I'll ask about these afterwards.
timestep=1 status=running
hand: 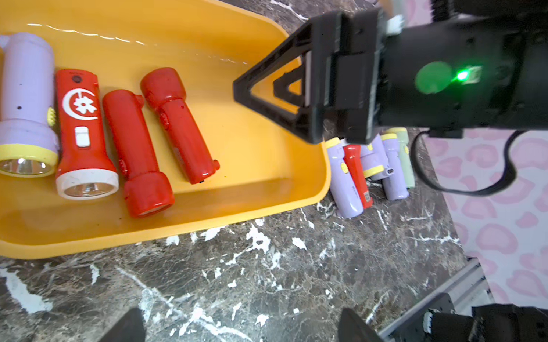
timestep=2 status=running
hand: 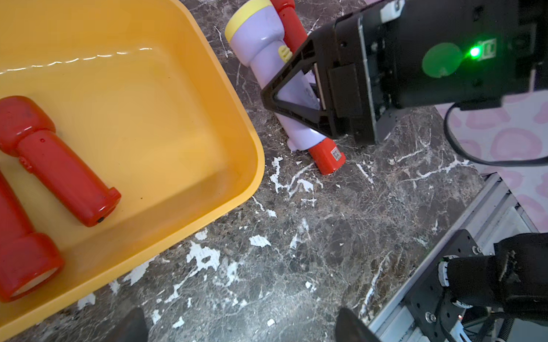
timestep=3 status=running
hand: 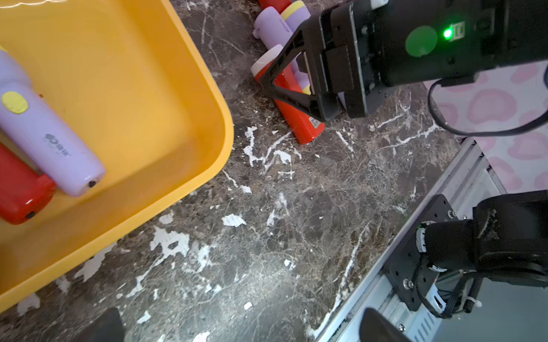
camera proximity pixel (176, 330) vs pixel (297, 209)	pixel (176, 330)
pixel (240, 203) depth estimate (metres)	0.27
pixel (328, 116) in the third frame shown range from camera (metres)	0.20
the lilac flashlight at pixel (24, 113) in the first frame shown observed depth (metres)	0.18
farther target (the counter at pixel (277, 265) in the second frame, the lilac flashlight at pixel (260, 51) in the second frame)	counter
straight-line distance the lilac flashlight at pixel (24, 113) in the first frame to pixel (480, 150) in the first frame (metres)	0.85
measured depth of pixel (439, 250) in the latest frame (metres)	0.37
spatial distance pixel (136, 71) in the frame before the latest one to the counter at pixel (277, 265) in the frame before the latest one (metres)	0.28
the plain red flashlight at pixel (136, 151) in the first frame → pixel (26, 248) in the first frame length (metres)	0.11
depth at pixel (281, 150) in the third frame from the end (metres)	0.38
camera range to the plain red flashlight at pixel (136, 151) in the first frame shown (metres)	0.22
